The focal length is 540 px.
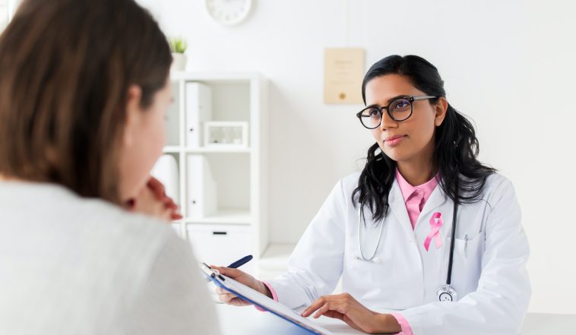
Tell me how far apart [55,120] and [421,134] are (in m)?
1.29

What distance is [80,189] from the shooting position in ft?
1.89

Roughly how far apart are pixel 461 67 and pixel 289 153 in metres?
1.02

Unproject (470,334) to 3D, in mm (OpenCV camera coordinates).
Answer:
(405, 371, 1205)

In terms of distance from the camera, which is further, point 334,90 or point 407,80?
point 334,90

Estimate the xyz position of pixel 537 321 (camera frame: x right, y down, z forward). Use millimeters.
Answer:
(612, 378, 1335)

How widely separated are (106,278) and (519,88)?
9.01 feet

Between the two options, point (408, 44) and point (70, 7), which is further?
point (408, 44)

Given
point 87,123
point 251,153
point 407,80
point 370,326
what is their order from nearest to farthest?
point 87,123 < point 370,326 < point 407,80 < point 251,153

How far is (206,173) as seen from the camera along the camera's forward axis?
280 cm

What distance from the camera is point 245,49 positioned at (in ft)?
9.70

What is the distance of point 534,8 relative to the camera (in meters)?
2.79

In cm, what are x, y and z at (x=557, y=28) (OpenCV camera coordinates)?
(138, -71, 278)

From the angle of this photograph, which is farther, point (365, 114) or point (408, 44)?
point (408, 44)

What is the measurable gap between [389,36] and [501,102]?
0.68m

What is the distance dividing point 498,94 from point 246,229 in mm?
1482

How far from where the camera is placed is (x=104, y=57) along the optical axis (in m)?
0.57

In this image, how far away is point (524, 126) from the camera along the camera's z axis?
2.82 metres

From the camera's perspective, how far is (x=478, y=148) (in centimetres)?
178

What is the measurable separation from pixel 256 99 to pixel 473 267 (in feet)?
4.69

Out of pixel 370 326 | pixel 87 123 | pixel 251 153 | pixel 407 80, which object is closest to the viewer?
pixel 87 123

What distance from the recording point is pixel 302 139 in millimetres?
2976

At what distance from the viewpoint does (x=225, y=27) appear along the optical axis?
9.72 feet
